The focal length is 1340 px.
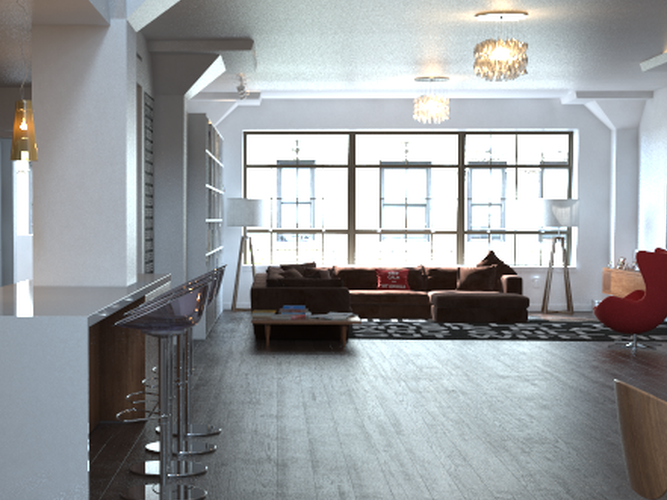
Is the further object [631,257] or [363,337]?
[631,257]

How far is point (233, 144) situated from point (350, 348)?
20.8ft

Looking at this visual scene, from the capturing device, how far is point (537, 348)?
44.9ft

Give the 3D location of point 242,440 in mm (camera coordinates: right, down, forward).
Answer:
(-528, 1110, 7762)

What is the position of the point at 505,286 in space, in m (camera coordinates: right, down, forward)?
(2.21, 0.48, 17.64)

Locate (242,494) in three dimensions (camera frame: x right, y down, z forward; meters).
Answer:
(-0.42, 1.14, 6.22)

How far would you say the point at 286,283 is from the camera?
14.5 m

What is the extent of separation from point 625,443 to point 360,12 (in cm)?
776

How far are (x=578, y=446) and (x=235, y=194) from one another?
11.8m

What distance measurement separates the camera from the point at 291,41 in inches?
510

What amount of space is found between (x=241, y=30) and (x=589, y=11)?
3.05m

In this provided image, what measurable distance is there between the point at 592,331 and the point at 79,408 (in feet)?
35.2

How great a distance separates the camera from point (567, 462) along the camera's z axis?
23.7ft

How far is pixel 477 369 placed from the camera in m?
11.7

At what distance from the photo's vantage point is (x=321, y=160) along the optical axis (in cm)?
1950

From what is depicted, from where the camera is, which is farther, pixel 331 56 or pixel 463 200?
pixel 463 200

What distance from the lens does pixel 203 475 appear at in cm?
668

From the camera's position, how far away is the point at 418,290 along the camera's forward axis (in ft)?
59.6

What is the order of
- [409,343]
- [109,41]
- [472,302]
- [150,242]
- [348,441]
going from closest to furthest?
1. [348,441]
2. [109,41]
3. [150,242]
4. [409,343]
5. [472,302]

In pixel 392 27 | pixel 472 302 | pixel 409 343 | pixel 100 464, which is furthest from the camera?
pixel 472 302

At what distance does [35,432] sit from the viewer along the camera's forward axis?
19.0ft

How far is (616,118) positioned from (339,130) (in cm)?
379
